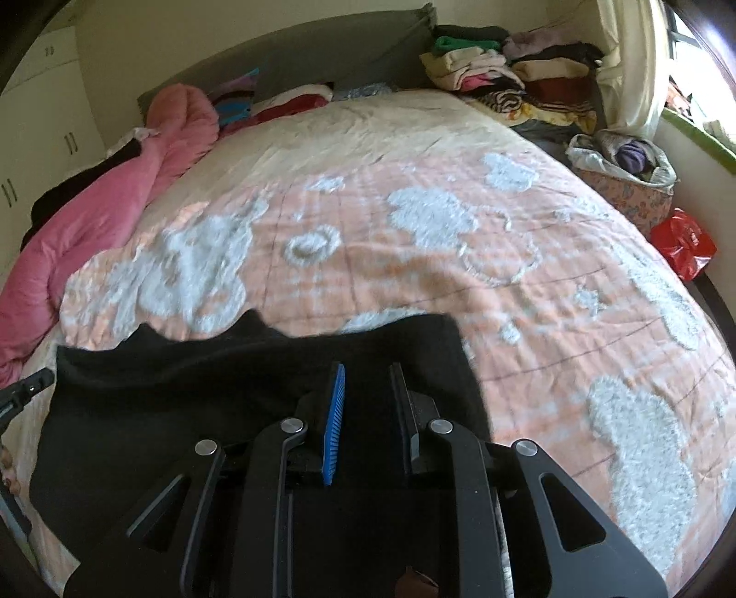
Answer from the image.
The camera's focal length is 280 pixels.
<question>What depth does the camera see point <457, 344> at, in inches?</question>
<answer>About 5.7 inches.</answer>
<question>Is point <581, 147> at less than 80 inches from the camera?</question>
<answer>yes</answer>
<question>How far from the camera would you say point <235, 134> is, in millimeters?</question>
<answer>1131 millimeters from the camera.</answer>
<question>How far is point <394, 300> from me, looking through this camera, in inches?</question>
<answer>About 8.6 inches from the camera.</answer>
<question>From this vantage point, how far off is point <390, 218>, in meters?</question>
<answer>0.301 meters from the camera.</answer>
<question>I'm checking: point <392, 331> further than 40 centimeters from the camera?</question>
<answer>no</answer>
